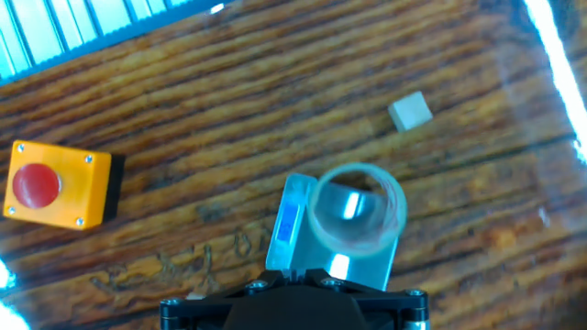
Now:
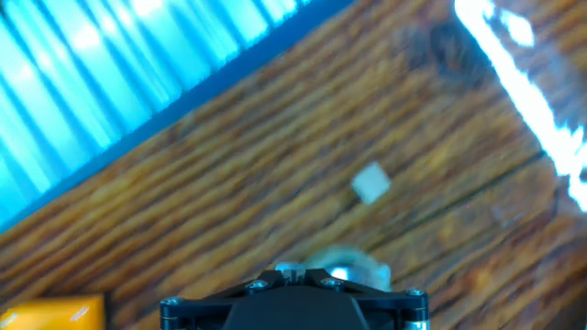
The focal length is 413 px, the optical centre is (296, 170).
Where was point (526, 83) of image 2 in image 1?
out of view
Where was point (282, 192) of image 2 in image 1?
[315, 102]
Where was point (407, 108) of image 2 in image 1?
[468, 45]
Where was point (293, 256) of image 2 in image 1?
[311, 170]
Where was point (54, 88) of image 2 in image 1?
out of view
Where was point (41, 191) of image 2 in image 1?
[76, 43]
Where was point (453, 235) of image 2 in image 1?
[484, 187]
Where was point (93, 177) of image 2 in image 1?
[130, 41]
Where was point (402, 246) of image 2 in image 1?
[427, 187]
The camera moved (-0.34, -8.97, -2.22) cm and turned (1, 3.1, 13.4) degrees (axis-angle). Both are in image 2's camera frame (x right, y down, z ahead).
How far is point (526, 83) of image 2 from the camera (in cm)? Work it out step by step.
Match in image 1: out of view, so can't triangulate
Estimated depth ≈ 47.7 cm
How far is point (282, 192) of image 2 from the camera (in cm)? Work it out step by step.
Match in image 1: (315, 102)
Lens distortion: small
Corrected for the turn = (315, 102) rotated by (-1, -3.1, -13.4) degrees = (277, 109)
Parallax in y = 109 - 192 = -83 px
Pixels from centre = 109 - 170 = -61 px
Depth = (focal length * move down - pixels from centre * move ahead) / parallax = (413 * (-8.97) - (-61) * (-2.22)) / (-83) = (-3704.61 - 135.42) / (-83) = -3840.03 / (-83) = 46.3 cm
